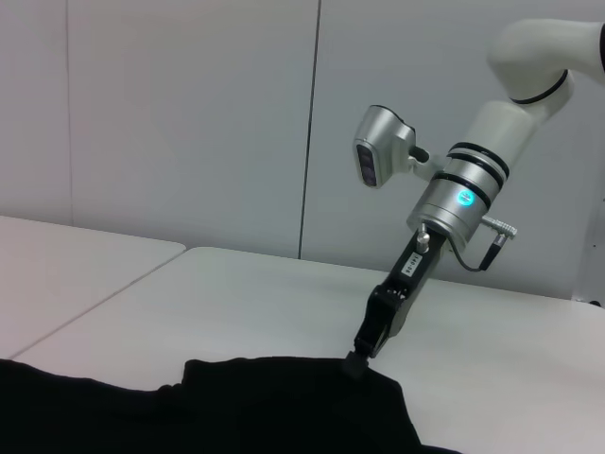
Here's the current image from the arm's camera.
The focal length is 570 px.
Q1. Is it the case that the spot at pixel (x=226, y=430) is closer to the camera than the spot at pixel (x=53, y=55)?
A1. Yes

Q2. Could you work out the distance between the spot at pixel (x=132, y=318) and the spot at pixel (x=203, y=314)?
A2. About 2.9 inches.

Q3. Would the spot at pixel (x=574, y=296) be more than 10 inches from the camera in this shot?
A3. Yes

